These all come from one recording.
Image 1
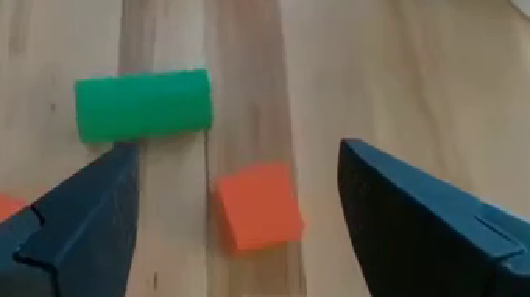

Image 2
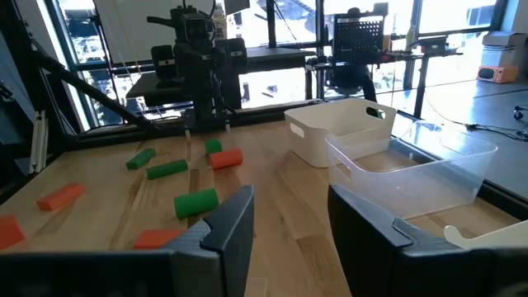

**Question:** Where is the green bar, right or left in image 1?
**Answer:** left

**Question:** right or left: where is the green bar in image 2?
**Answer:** left

